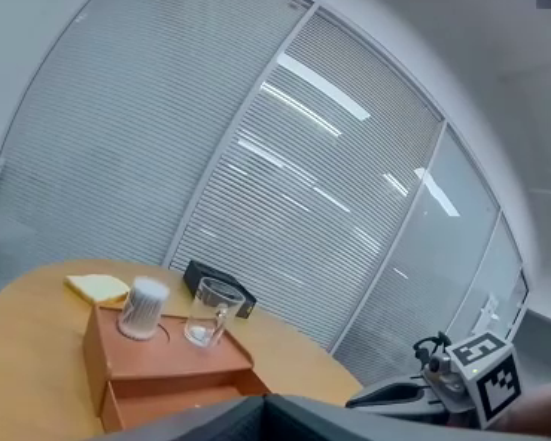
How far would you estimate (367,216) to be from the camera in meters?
1.25

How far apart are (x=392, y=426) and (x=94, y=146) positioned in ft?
4.10

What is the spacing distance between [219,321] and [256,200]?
31.79 inches

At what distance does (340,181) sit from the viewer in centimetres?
119.4

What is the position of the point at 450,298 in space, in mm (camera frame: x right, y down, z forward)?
(1444, 553, 1521)

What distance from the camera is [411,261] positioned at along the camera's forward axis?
1357 millimetres

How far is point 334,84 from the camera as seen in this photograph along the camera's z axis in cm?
117.8

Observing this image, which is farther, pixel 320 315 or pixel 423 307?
pixel 423 307

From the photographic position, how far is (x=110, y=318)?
0.826 feet

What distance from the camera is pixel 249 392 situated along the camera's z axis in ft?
1.00

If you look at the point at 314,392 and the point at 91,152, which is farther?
the point at 91,152

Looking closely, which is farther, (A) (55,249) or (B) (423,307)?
(B) (423,307)

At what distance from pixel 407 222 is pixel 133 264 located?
1462 mm

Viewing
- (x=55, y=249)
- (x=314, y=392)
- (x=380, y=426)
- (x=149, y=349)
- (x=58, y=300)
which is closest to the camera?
(x=380, y=426)

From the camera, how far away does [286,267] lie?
1.12 m

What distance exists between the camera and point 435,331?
1499mm

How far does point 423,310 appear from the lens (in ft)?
4.69

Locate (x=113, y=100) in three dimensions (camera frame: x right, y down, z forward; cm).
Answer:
(-71.5, -59.6, 88.2)

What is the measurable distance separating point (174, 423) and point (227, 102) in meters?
1.18

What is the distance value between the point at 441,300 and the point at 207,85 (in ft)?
6.79

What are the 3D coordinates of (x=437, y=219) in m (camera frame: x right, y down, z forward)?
(1.110, -0.054, 1.414)

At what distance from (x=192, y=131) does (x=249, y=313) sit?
826 mm

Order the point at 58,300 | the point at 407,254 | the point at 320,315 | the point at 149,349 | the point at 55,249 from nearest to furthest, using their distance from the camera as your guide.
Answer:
the point at 149,349 < the point at 58,300 < the point at 55,249 < the point at 320,315 < the point at 407,254
